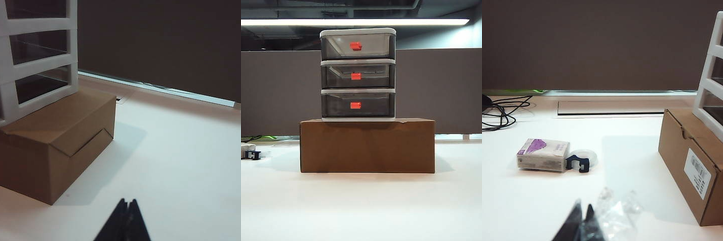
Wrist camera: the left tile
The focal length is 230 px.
With respect to the gripper tips, the lateral displacement of the box near (x=52, y=145) is 0.104 meters to the left.
Along the gripper's pointing direction, the box near (x=52, y=145) lies ahead of the fingertips by 0.140 meters.
